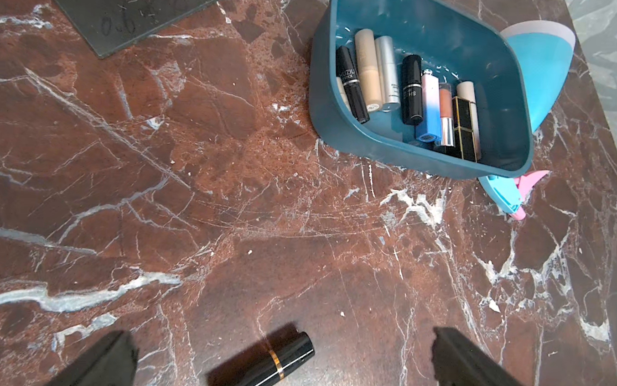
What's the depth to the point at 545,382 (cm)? It's roughly 38.0 cm from the lens.
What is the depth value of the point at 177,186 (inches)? Approximately 9.1 in.
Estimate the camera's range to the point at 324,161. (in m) The depth is 0.299 m.
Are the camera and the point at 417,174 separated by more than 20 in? no
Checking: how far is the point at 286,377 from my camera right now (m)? About 0.248 m from the camera.
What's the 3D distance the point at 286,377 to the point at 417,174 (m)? About 0.232 m apart.
